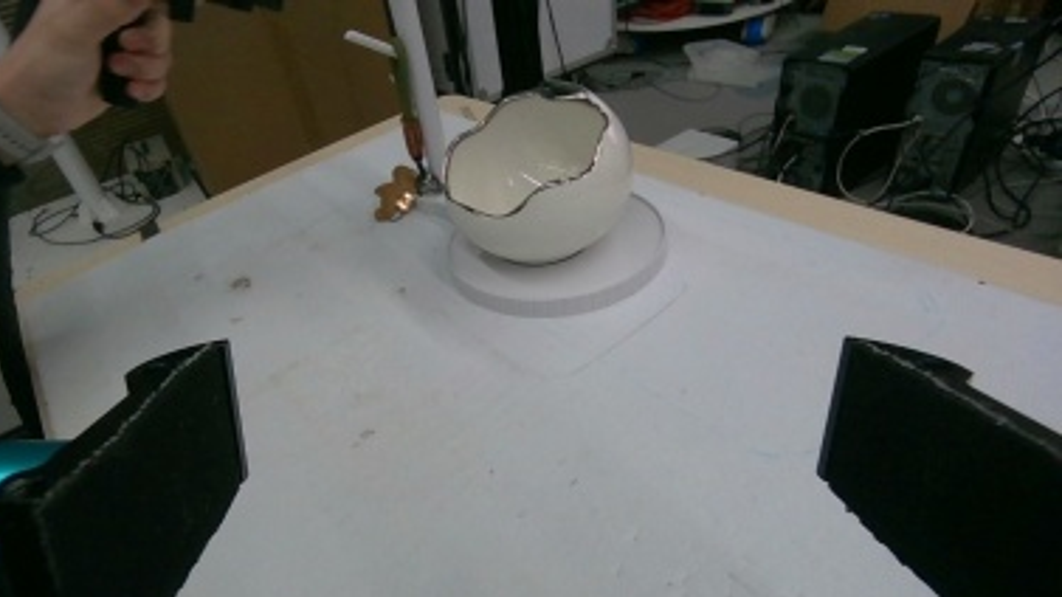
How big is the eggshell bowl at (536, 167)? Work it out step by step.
True size ~ 13.1 cm
Edges: (446, 178), (629, 178)
Size in pixels = 629 - 446 = 183 px
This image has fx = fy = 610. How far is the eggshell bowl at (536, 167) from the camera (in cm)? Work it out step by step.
Depth = focal length * true size / size in pixels = 610 * 13.1 / 183 = 43.7 cm
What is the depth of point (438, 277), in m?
0.485
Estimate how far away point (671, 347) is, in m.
0.379
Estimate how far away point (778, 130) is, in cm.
154.8
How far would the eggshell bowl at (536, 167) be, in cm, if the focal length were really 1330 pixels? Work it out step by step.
Depth = focal length * true size / size in pixels = 1330 * 13.1 / 183 = 95.2 cm
